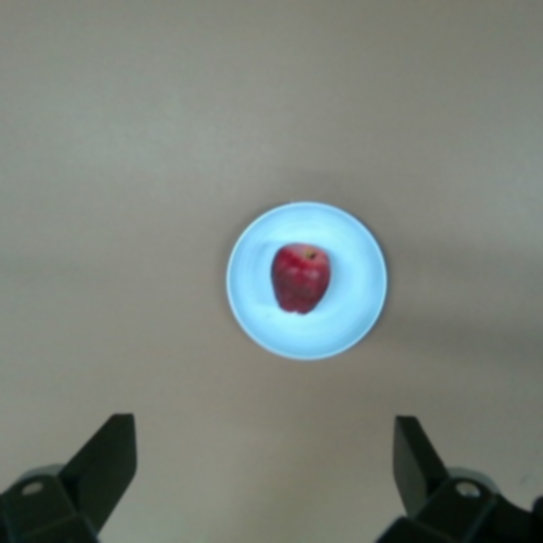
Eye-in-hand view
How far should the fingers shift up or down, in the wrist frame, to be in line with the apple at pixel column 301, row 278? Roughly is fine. Up by 3 cm.
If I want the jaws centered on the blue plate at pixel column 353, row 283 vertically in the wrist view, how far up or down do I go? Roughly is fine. Up by 2 cm.
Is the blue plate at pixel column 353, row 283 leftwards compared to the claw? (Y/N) N.
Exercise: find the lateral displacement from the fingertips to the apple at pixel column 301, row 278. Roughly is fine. Right by 2 cm.
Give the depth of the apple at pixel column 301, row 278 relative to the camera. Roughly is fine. 49 cm.
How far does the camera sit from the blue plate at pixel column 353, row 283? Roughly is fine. 56 cm.
